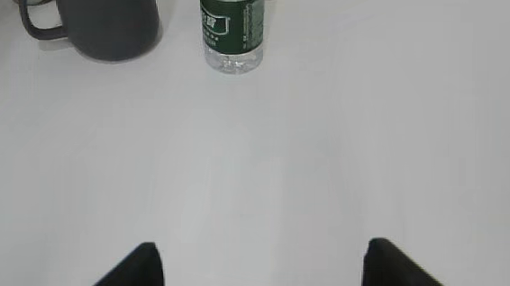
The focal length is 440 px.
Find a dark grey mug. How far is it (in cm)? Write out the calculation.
Location: (111, 22)
Endpoints: (22, 22), (159, 22)
Apparent size = 159 - 22 = 137 px
True size ≈ 12.1 cm
Distance = focal length * true size / apparent size = 440 * 12.1 / 137 = 38.9 cm
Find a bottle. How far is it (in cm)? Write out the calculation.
Location: (231, 6)
Endpoints: (203, 28), (262, 28)
Apparent size = 262 - 203 = 59 px
True size ≈ 5.2 cm
Distance = focal length * true size / apparent size = 440 * 5.2 / 59 = 38.8 cm
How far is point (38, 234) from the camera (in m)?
0.313
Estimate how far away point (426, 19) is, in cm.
47.4
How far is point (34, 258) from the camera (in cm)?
30.2
